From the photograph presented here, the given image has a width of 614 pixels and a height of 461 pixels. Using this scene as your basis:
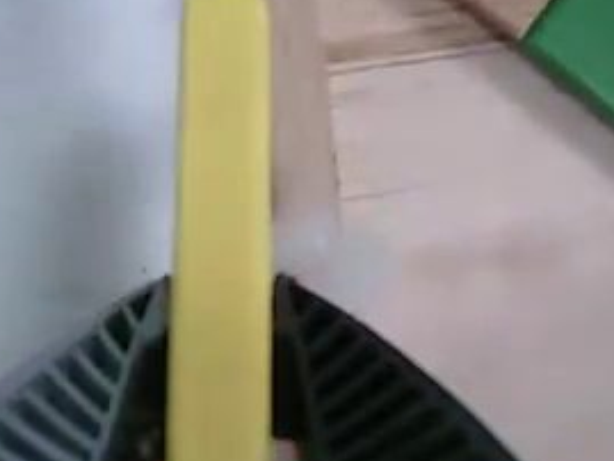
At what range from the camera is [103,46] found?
5.33 inches

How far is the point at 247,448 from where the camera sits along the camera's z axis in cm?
9.9

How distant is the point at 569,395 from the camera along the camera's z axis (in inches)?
6.08

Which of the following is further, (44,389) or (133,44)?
(133,44)

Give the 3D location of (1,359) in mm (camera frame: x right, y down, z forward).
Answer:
(-43, 18, 146)

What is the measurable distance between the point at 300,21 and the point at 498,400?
0.205 ft

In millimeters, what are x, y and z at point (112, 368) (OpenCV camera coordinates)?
(-20, 14, 109)

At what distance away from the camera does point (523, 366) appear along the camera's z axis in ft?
0.50

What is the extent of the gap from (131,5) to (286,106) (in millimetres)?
25

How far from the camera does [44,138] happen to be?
138 mm

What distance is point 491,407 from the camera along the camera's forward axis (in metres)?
0.15

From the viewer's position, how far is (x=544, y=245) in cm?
14.7

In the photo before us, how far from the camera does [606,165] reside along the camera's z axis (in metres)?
0.14

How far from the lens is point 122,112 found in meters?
0.14

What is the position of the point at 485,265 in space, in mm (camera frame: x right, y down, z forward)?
(25, 5, 148)

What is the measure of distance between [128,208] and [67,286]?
0.56 inches

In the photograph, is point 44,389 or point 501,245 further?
point 501,245

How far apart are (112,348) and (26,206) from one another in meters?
0.04

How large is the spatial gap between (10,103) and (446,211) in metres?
0.06
